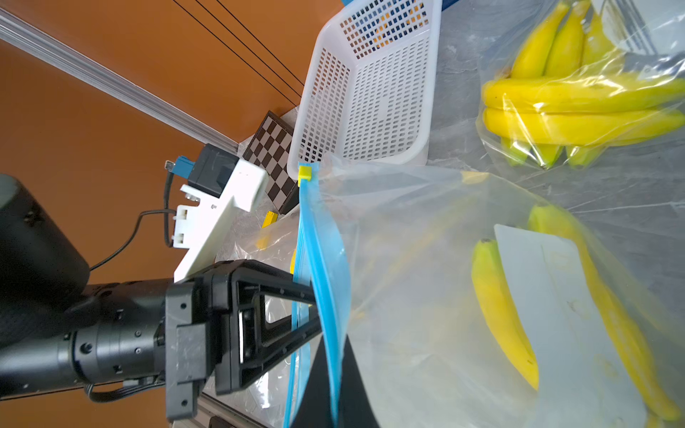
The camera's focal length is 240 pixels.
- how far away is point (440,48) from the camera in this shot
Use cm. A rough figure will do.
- About 45 cm.
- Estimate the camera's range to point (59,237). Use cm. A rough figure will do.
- Close to 13 cm.
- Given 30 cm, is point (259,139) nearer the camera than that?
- no
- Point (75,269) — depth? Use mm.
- It's roughly 141 mm from the lens.
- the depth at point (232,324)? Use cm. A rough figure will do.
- Somewhere near 15 cm.
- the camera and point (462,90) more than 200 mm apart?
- yes
